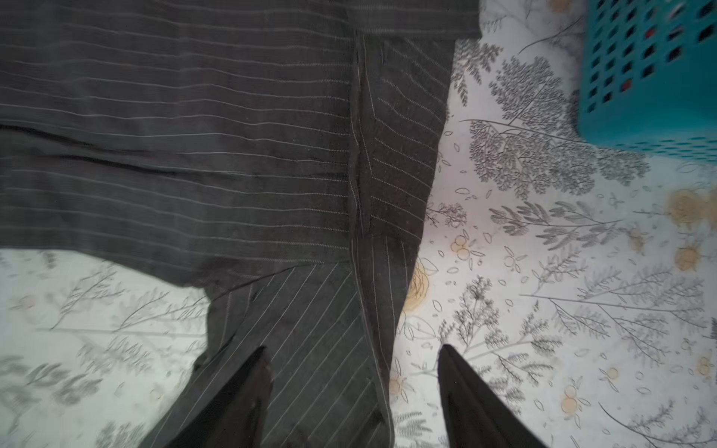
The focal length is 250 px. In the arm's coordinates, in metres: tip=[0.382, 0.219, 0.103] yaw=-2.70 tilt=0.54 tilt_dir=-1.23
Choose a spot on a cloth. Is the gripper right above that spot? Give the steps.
Cloth: at (217, 154)
Going straight down, the gripper lands at: (344, 302)
Gap right in the picture ≈ -0.092 m
Gap up in the picture ≈ 0.100 m
Picture right, in the arm's axes = (cos(yaw), sin(yaw)) = (cos(-2.70), sin(-2.70)) = (-0.904, -0.427)
Picture up, in the arm's axes = (-sin(yaw), cos(yaw)) = (0.427, -0.904)
Move = gap right × picture right + gap up × picture up = -0.092 × (-0.904, -0.427) + 0.100 × (0.427, -0.904) = (0.126, -0.051) m
New position = tip + move = (0.382, 0.219) + (0.126, -0.051) = (0.508, 0.168) m
Length of the move = √(0.126² + (-0.051)²) = 0.136 m
Lined up (within 0.02 m)? 0.136 ≥ 0.02, so no
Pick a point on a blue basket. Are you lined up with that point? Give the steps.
Blue basket: at (648, 90)
Going straight down, the gripper lands at: (344, 302)
Gap right in the picture ≈ 0.172 m
Gap up in the picture ≈ 0.122 m
Picture right, in the arm's axes = (cos(yaw), sin(yaw)) = (cos(-2.70), sin(-2.70)) = (-0.904, -0.427)
Picture up, in the arm's axes = (-sin(yaw), cos(yaw)) = (0.427, -0.904)
Move = gap right × picture right + gap up × picture up = 0.172 × (-0.904, -0.427) + 0.122 × (0.427, -0.904) = (-0.103, -0.184) m
New position = tip + move = (0.382, 0.219) + (-0.103, -0.184) = (0.279, 0.035) m
Length of the move = √((-0.103)² + (-0.184)²) = 0.211 m
Lined up (within 0.02 m)? 0.211 ≥ 0.02, so no
